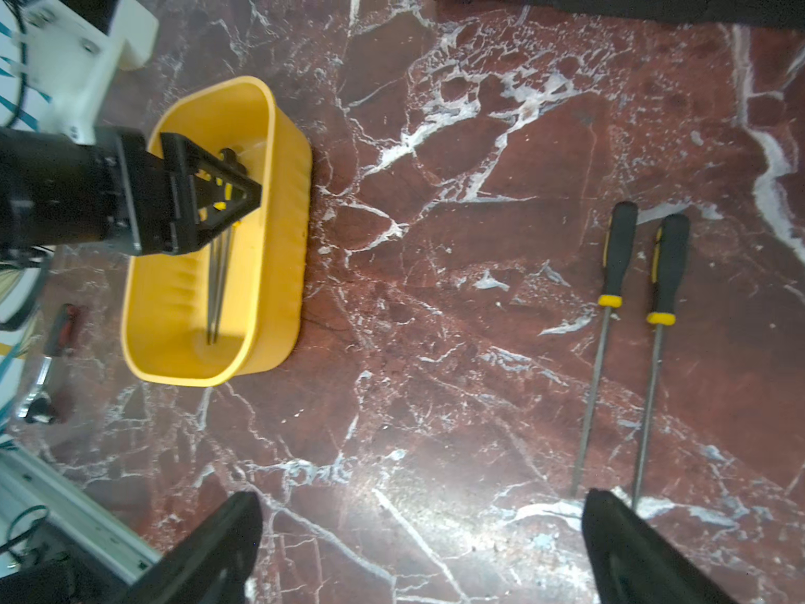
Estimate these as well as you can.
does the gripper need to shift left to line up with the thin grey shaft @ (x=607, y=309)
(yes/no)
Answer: no
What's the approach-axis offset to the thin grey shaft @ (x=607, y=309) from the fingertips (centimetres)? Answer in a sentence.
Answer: Moving straight along its axis, the tool tip reaches the level of the thin grey shaft @ (x=607, y=309) after 13.7 cm.
